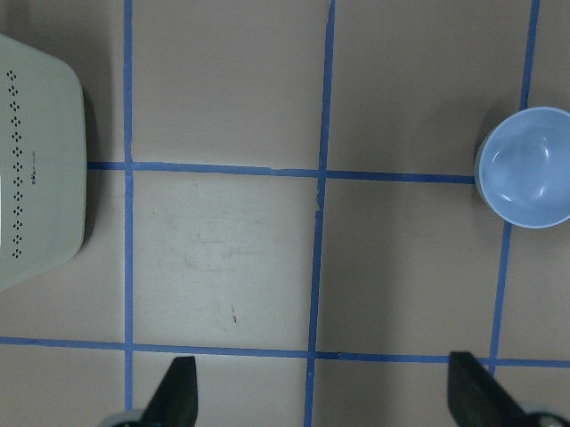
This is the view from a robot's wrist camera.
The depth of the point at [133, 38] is 49.4 centimetres.
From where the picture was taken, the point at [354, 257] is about 52.9 centimetres away.
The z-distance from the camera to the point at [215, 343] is 54.5 centimetres.
